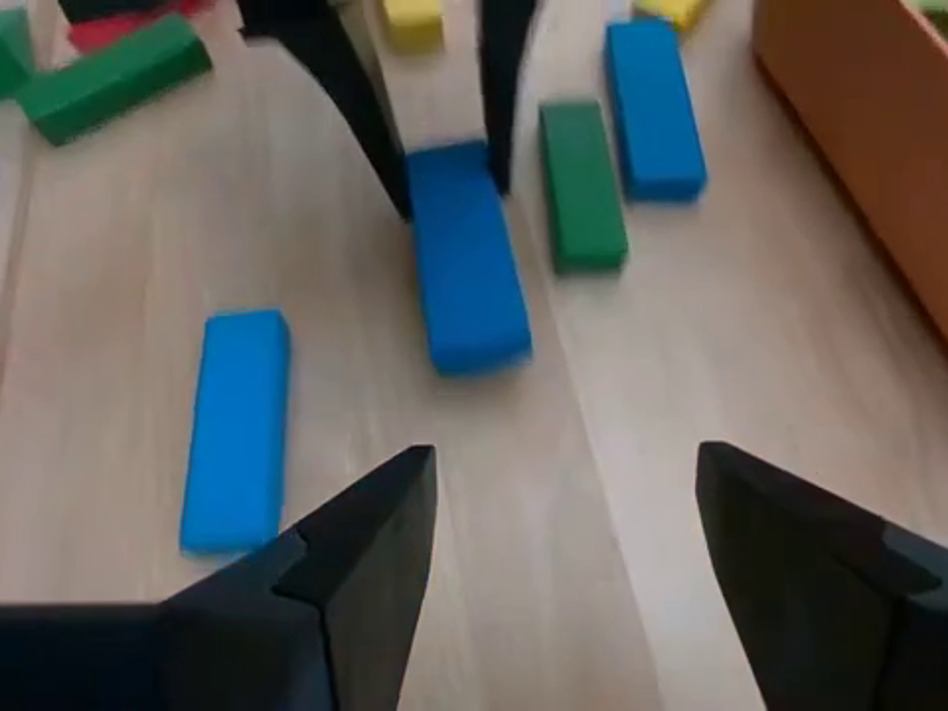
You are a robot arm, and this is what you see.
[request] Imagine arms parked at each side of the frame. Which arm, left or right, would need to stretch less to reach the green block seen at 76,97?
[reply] left
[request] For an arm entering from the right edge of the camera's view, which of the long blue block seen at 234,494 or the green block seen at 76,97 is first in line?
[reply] the long blue block
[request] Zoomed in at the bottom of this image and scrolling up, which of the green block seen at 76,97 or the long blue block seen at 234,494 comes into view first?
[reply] the long blue block
